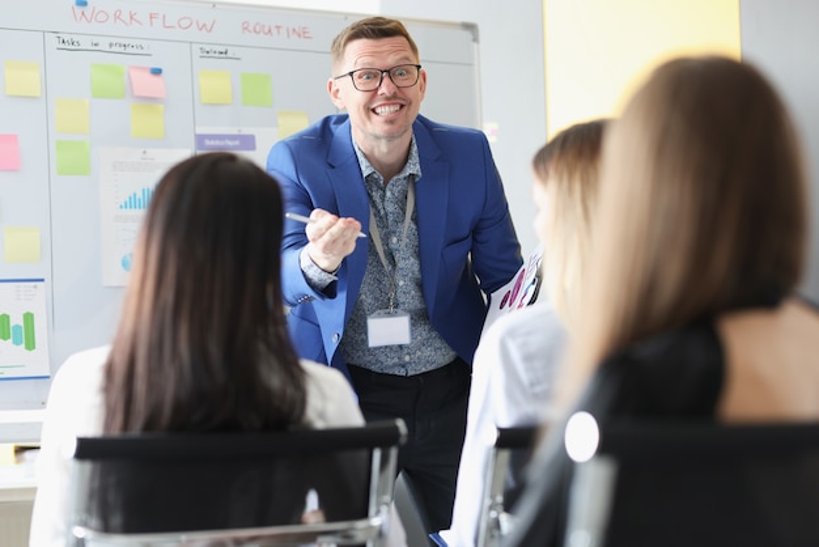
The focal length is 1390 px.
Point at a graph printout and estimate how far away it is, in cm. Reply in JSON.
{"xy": [127, 202], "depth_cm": 281.3}
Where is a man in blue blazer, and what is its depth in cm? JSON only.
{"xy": [400, 253], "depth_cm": 252.8}
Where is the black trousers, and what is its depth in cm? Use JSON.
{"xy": [424, 428], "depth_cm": 251.1}
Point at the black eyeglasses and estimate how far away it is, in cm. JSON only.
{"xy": [377, 76], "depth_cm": 256.6}
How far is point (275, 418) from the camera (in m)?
1.647
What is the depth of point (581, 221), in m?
1.891
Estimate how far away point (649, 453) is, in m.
1.351
